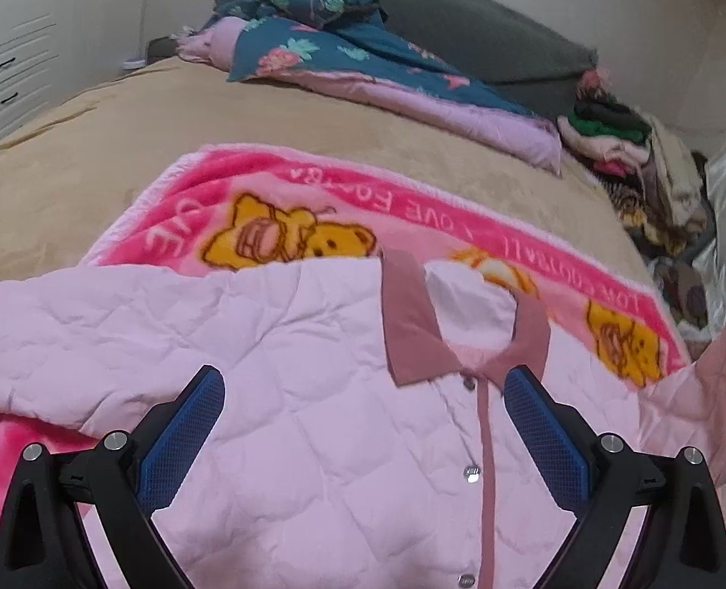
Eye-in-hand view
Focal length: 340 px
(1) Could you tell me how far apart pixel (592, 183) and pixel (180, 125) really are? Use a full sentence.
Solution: Measured in 3D, the distance from pixel (592, 183) to pixel (180, 125) is 1.525 m.
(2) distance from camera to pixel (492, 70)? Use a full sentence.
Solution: From the lens, pixel (492, 70) is about 1.425 m away.
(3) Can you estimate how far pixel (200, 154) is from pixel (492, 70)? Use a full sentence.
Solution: The distance separating pixel (492, 70) and pixel (200, 154) is roughly 1.625 m.
